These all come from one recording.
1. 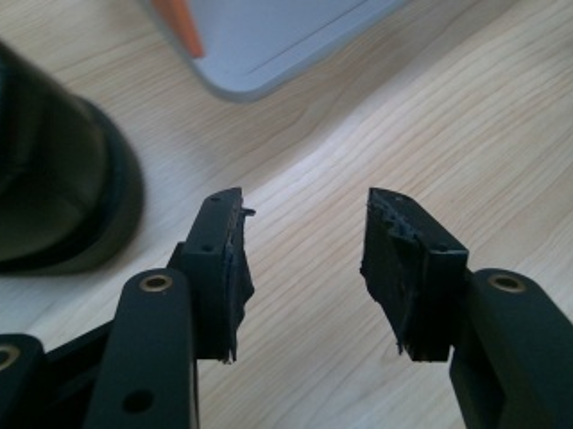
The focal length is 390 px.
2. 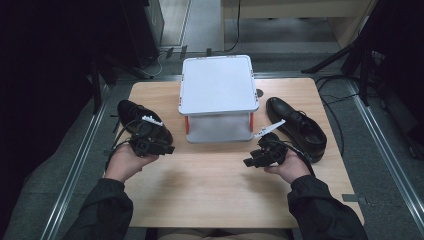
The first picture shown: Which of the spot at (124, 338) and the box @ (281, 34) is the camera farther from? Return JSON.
{"estimate": "box @ (281, 34)"}
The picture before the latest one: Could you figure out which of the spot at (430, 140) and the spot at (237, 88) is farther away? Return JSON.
{"estimate": "spot at (430, 140)"}
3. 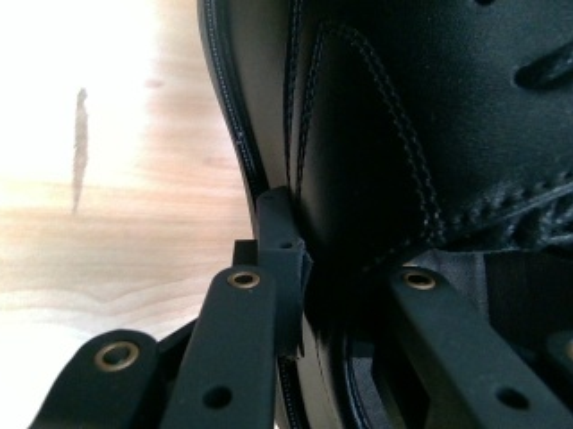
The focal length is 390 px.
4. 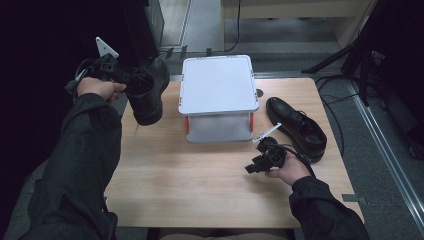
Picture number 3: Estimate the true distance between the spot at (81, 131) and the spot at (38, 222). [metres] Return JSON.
{"estimate_m": 0.070}
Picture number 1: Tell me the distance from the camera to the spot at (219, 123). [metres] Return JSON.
{"estimate_m": 0.203}
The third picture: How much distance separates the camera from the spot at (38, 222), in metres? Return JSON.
{"estimate_m": 0.258}
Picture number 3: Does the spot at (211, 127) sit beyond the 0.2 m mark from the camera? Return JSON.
{"estimate": true}
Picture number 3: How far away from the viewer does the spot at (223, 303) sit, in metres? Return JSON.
{"estimate_m": 0.069}
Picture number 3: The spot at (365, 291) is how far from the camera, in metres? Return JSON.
{"estimate_m": 0.077}
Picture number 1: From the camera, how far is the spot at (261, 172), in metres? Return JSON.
{"estimate_m": 0.203}
